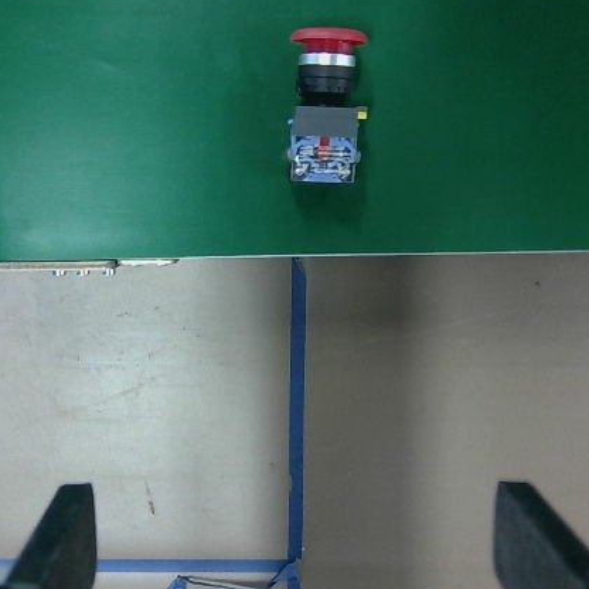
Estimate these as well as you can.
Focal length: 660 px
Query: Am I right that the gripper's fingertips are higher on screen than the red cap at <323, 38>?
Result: No
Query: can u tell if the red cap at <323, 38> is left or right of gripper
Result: Right
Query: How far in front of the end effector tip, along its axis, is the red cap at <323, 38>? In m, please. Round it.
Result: 0.20m
